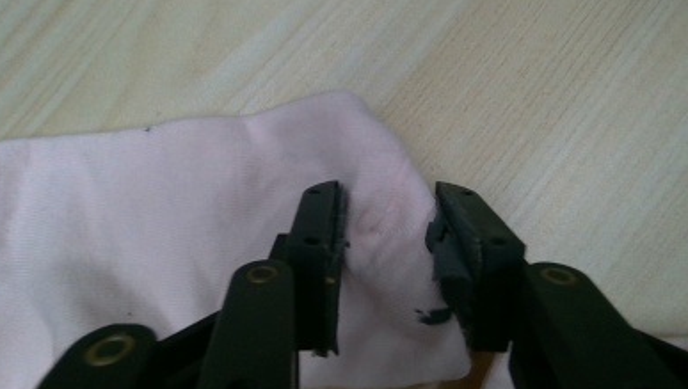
Of the surface at column 368, row 137 and the pink sock seen at column 155, row 214, the camera is closer to the surface at column 368, row 137.
Measured point to point, the surface at column 610, row 137 and the pink sock seen at column 155, row 214 are 141 millimetres apart.
Along the optical axis, the surface at column 630, row 20 is offset behind the surface at column 489, row 370 by 20 millimetres.
